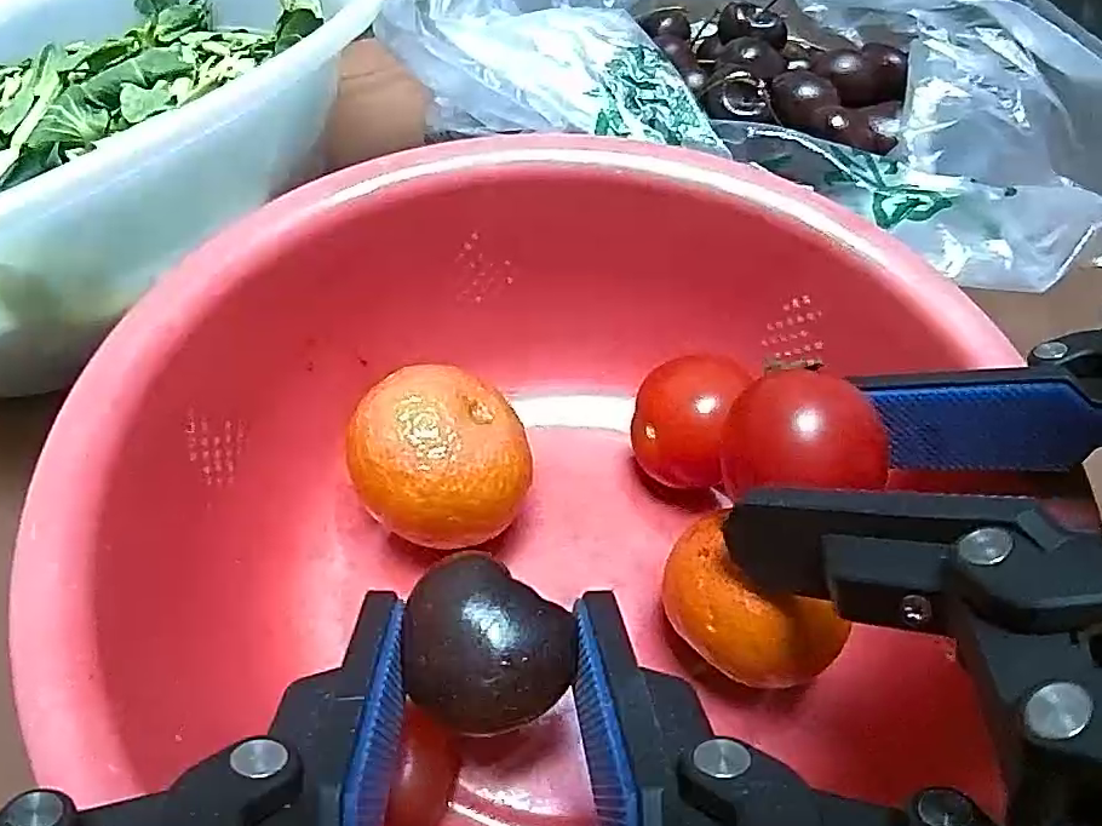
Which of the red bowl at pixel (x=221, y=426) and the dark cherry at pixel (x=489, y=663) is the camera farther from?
the red bowl
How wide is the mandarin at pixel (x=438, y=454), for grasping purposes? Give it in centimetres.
3.9 cm
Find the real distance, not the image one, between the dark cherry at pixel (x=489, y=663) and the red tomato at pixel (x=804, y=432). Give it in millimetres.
65 mm
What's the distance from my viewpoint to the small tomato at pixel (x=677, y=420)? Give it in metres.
0.160 m
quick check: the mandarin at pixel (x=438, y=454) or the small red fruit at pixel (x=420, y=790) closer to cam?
the small red fruit
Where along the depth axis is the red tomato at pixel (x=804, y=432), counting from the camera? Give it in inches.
4.7 in
